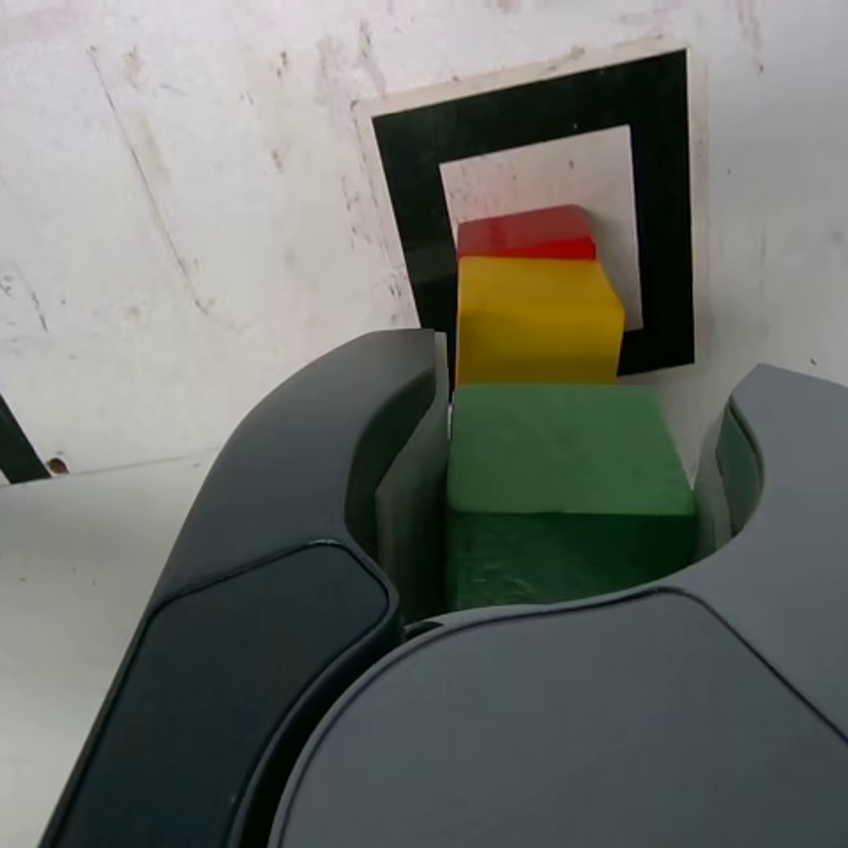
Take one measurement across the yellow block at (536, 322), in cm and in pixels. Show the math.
True size ≈ 4.1 cm
Endpoints: (458, 320), (624, 325)
Size in pixels = √((624 - 458)² + (325 - 320)²) = 166 px
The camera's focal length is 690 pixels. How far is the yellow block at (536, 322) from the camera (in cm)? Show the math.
Depth = focal length × true size / size in pixels = 690 × 4.1 / 166 = 17.0 cm
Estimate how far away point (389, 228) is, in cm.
23.4
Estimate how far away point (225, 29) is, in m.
0.205
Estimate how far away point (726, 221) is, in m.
0.228
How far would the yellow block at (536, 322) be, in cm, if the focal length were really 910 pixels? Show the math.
Depth = focal length × true size / size in pixels = 910 × 4.1 / 166 = 22.5 cm
